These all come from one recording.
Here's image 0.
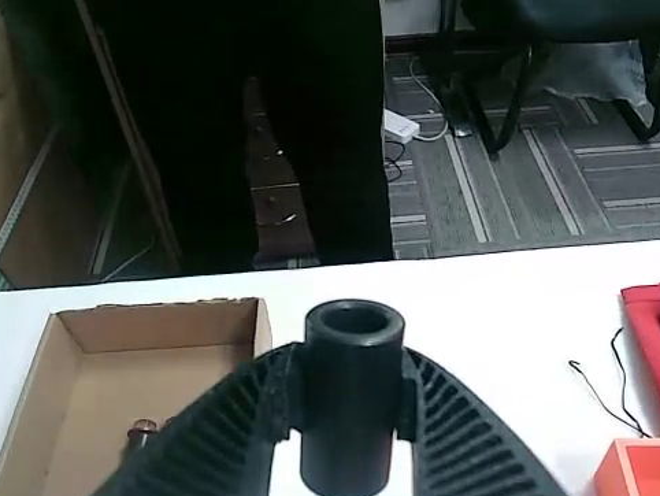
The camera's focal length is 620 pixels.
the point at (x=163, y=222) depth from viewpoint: 1384 mm
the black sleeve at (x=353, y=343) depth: 128 mm
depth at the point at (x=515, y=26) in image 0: 1469 mm
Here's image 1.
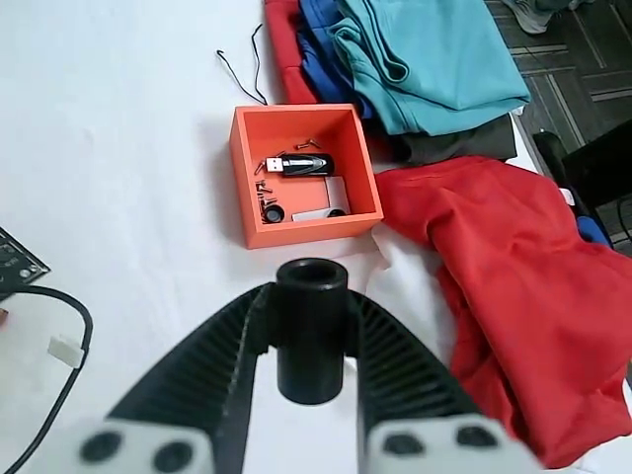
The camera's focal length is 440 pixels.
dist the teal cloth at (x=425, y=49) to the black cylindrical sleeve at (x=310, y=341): 335 mm
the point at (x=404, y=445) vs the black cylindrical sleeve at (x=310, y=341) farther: the black cylindrical sleeve at (x=310, y=341)
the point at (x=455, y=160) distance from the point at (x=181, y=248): 252 mm
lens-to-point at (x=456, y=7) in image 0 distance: 1822 mm
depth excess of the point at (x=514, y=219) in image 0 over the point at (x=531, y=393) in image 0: 1048 mm
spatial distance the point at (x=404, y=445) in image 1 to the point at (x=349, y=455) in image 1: 282 mm
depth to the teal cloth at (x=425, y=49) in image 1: 390 mm
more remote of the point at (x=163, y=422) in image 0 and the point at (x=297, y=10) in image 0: the point at (x=297, y=10) in image 0
